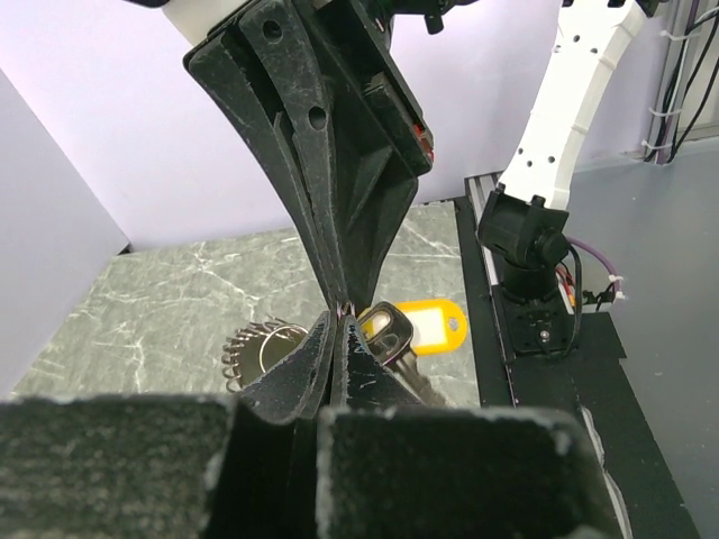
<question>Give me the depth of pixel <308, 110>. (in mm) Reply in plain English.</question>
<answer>Seen from the camera, pixel <308, 110> lies at a depth of 164 millimetres.</answer>
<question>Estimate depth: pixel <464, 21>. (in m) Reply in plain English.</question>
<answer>Pixel <464, 21> has a depth from the camera of 0.625 metres.</answer>
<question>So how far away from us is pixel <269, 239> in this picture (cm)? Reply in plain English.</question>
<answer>Pixel <269, 239> is at a depth of 81.2 centimetres.</answer>
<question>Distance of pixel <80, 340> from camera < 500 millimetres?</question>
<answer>nope</answer>
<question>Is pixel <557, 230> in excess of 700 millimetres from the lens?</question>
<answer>nope</answer>
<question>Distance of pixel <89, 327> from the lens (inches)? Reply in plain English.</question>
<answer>From the viewpoint of this photo, pixel <89, 327> is 29.7 inches away.</answer>
